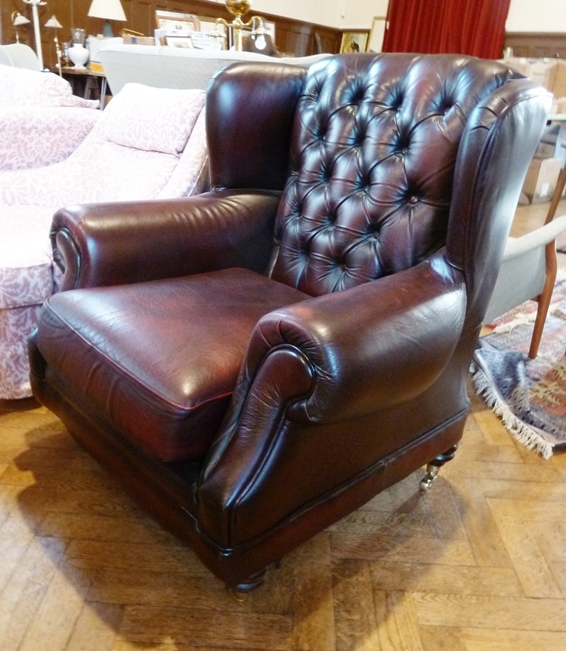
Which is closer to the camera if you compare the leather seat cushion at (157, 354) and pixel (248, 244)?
The leather seat cushion at (157, 354)

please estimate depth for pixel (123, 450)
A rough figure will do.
About 1.8 meters

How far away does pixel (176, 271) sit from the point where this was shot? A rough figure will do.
About 2.1 meters

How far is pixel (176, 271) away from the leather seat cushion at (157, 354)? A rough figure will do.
About 0.5 meters

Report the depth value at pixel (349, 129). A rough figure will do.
About 2.0 meters

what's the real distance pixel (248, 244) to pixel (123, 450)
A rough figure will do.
About 0.7 meters

